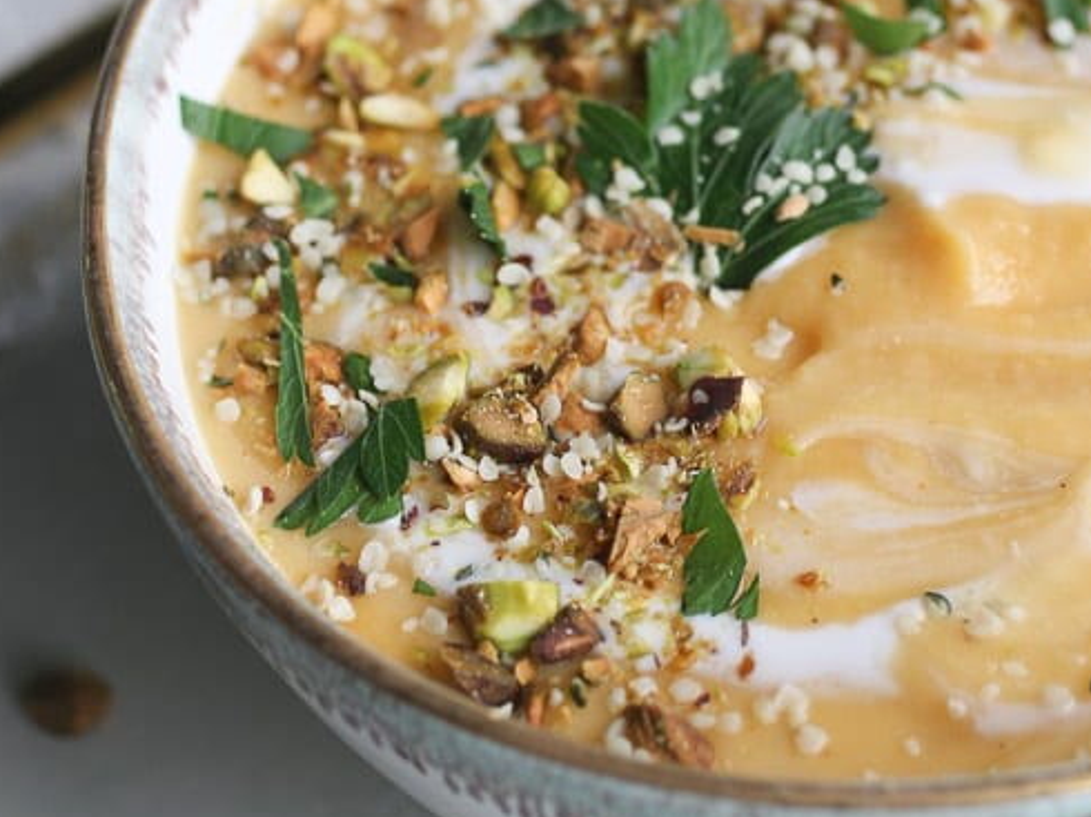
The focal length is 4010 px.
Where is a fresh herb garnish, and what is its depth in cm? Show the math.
Pixel: (733, 145)
Opposite edges: (582, 101), (867, 219)
Span in the image = √((867 - 582)² + (219 - 101)²) = 308 px
True span ≈ 3.0 cm
Distance from the camera = focal length × true span / span in the image = 4010 × 3.0 / 308 = 39.1 cm
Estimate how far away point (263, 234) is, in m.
0.393
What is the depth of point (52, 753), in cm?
40.5
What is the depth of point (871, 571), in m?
0.369
